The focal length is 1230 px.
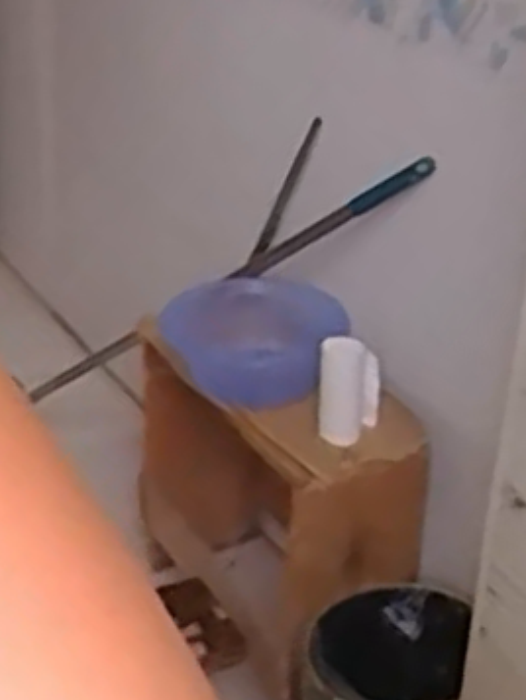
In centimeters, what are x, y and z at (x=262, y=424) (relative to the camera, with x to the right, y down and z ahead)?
(-0.1, 9.2, 151.1)

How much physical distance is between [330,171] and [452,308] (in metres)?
0.312

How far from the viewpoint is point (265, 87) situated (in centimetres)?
178.9

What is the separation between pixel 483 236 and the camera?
135.8 centimetres

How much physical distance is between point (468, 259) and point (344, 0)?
0.374 meters

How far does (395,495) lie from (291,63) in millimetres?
622

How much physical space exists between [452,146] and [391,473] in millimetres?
401

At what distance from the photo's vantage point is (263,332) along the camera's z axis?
5.386ft

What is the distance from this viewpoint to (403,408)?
61.74 inches

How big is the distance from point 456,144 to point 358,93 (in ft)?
0.794

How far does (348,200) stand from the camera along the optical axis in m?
1.635

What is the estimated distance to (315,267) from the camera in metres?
1.731

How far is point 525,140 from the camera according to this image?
1205mm

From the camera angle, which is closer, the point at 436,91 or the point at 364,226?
the point at 436,91

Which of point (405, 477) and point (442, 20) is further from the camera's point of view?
point (405, 477)

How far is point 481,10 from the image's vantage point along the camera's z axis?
1256mm

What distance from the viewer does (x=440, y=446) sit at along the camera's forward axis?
1586 mm

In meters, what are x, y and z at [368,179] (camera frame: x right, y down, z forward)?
(0.136, -0.221, 1.583)

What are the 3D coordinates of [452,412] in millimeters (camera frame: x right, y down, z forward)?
(237, 78, 1533)

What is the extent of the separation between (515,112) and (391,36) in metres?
0.277

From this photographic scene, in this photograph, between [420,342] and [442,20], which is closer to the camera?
[442,20]
